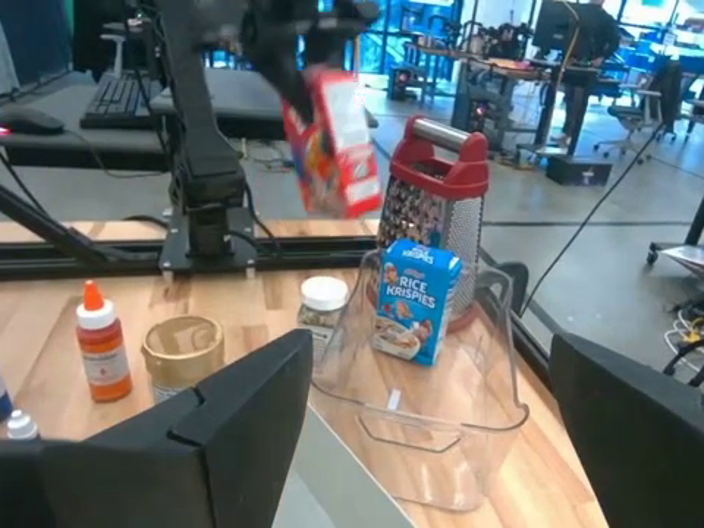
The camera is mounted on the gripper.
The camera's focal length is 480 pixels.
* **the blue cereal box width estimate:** 8.0 centimeters
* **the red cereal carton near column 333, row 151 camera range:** 40.8 centimeters
